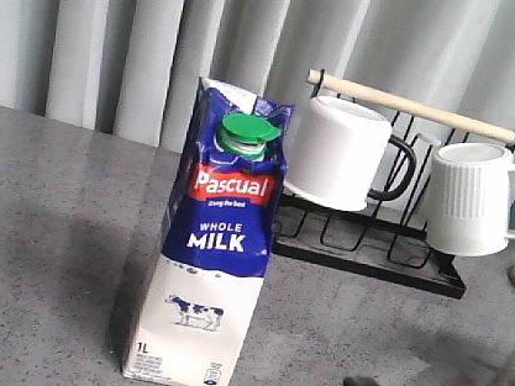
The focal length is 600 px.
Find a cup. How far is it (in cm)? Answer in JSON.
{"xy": [466, 204], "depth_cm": 60.1}
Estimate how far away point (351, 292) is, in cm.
61.8
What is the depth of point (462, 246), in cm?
62.3
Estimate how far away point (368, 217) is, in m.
0.759
